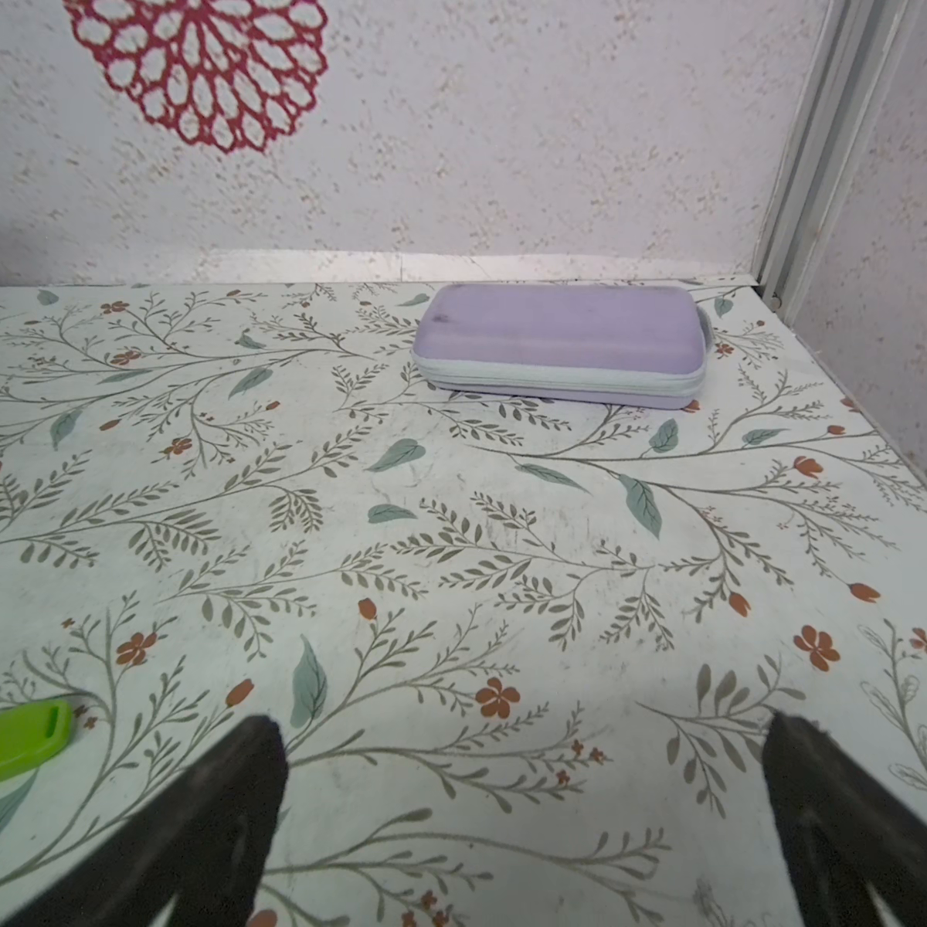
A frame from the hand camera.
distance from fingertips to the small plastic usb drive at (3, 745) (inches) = 7.5
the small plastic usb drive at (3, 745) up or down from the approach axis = down
